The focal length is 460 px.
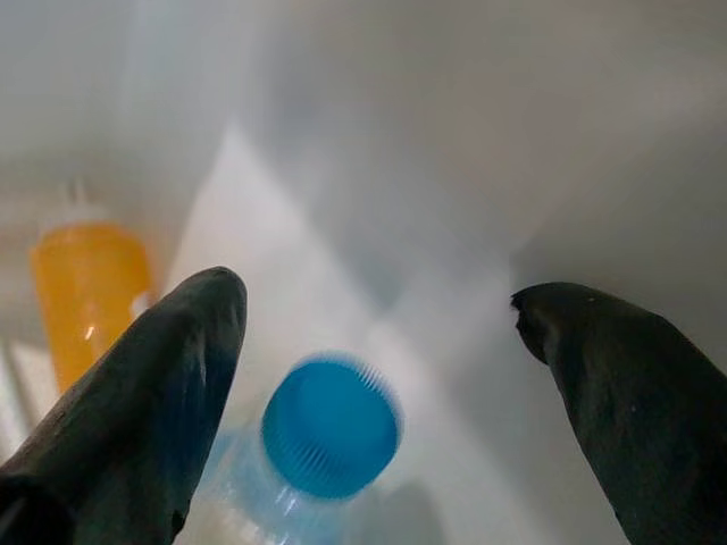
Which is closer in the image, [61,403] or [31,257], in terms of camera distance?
[61,403]

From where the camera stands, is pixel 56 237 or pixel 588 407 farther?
pixel 56 237

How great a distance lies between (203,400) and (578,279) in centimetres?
7.8

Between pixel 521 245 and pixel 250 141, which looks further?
pixel 250 141

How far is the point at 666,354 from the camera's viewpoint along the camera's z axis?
66 mm

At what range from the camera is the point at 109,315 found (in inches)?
8.34

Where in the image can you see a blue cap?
(331, 426)

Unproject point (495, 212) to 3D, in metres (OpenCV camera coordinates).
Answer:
(0.032, -0.012, 0.108)

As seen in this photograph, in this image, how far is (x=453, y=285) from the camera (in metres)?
0.12

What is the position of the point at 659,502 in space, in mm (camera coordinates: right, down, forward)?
(42, 33, 64)

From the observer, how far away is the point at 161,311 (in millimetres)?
71

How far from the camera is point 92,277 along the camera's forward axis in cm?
21.6

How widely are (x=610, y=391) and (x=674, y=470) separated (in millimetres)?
13

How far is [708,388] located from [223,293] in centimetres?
7.6

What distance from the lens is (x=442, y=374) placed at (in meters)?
0.12

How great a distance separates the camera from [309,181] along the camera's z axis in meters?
0.15

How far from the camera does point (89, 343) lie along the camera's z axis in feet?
0.66

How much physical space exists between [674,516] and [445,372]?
0.06 meters
